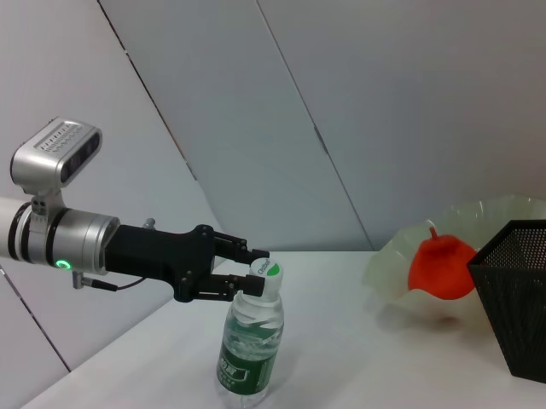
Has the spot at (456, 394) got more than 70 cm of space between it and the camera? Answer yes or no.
no

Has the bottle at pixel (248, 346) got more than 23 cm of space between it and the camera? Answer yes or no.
yes

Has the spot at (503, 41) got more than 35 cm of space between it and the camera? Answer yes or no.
yes

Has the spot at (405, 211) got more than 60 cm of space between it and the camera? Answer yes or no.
yes

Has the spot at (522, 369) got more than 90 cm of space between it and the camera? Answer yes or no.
no

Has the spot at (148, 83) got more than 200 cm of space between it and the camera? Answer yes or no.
no

